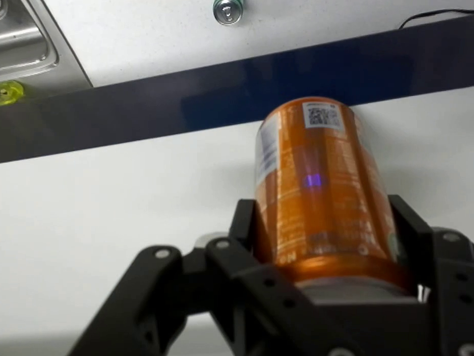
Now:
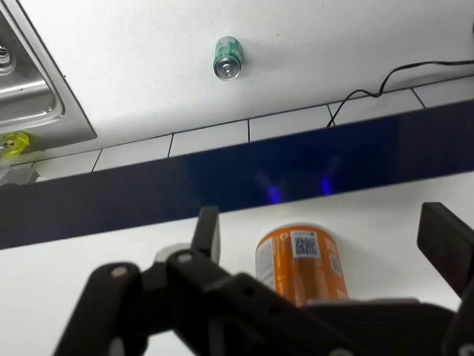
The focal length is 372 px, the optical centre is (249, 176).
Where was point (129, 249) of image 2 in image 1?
[94, 174]
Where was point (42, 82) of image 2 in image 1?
[35, 28]
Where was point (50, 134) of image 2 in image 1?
[44, 84]
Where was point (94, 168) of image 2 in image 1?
hidden
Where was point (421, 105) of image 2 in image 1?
hidden
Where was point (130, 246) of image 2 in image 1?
[94, 171]
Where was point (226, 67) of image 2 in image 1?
[227, 10]
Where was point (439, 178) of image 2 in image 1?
[453, 90]
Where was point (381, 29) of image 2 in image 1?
out of view
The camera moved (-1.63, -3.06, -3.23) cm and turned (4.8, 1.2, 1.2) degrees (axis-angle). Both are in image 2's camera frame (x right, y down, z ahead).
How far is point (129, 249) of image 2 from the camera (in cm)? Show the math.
Same point in image 1: (94, 174)
Lens distortion: small
Without the rotation = (94, 174) rotated by (-4.8, -1.2, -1.2) degrees = (85, 209)
Disparity in x = 85 - 129 = -44 px
Pixels from centre = 85 - 249 = -164 px
Depth = (focal length × move right - pixels from centre × move ahead) / disparity = (372 × (-1.63) - (-164) × (-3.23)) / (-44) = (-606.36 - 529.72) / (-44) = -1136.08 / (-44) = 25.8 cm
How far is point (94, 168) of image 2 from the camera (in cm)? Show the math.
Same point in image 1: hidden, so can't triangulate
Depth ≈ 95.0 cm
